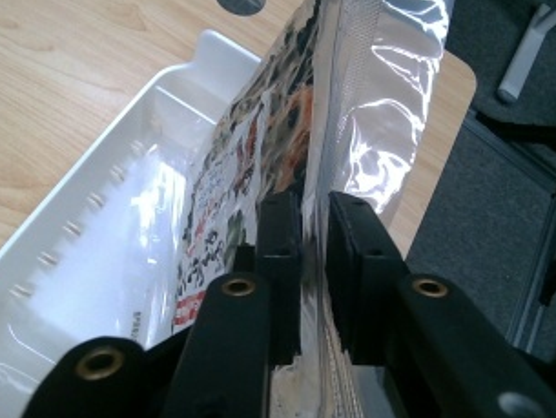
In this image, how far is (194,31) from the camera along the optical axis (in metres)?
0.354

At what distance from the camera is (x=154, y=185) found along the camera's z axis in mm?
303

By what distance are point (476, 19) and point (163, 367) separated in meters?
1.532

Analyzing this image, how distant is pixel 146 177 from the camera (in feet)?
0.994

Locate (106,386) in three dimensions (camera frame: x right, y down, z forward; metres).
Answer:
(-0.023, 0.024, 0.054)

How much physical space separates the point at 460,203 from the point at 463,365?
1108 millimetres

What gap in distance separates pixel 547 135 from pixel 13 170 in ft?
3.943

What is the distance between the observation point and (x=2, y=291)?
0.235 meters

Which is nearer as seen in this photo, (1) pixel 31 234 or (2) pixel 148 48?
(1) pixel 31 234

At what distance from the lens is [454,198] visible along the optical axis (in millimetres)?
1059

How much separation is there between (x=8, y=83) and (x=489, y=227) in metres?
1.095

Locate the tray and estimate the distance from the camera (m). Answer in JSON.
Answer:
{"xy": [75, 232], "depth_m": 0.273}

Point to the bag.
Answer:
(256,157)

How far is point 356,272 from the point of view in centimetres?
7.7

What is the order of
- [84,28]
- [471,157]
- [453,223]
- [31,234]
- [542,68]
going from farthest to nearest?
1. [542,68]
2. [471,157]
3. [453,223]
4. [84,28]
5. [31,234]

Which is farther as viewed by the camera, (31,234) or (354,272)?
(31,234)

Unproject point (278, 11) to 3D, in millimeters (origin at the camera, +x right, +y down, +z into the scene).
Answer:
(0, -190, 382)

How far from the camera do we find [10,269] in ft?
0.763

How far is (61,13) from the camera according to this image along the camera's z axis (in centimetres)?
32.9
